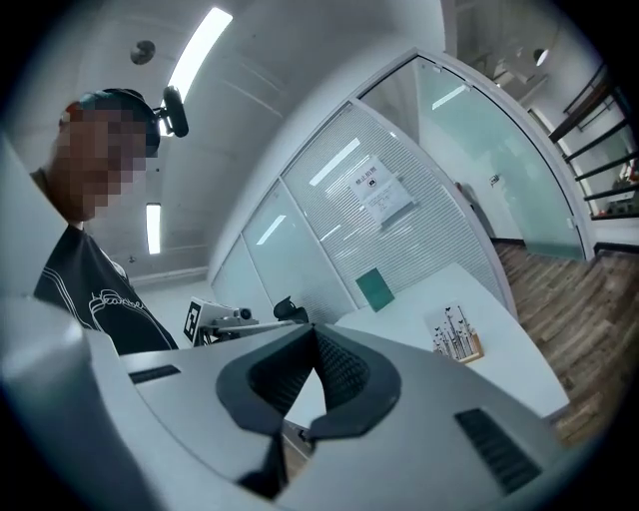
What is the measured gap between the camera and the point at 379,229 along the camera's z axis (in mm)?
1110

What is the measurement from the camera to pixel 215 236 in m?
2.835

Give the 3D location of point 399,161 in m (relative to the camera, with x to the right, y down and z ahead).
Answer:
(0.617, -0.693, 0.955)

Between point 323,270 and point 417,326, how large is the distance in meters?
1.009

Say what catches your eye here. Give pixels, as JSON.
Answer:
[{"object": "holder", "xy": [458, 339]}]

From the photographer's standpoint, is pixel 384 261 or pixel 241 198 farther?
pixel 241 198

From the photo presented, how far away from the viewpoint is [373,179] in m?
1.074

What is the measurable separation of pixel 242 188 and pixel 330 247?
1789 mm

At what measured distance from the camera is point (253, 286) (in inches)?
84.76

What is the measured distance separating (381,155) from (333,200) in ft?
1.798

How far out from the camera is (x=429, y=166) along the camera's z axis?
0.824 meters

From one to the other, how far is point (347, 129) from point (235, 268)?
2589 mm

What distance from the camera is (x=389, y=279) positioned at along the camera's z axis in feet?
3.612

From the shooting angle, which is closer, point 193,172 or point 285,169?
point 285,169

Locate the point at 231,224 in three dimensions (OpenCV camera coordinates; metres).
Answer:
(-1.517, -0.501, 2.389)

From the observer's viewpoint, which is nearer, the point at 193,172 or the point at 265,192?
the point at 265,192

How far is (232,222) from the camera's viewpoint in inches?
92.98

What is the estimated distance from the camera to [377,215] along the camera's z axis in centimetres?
109.7
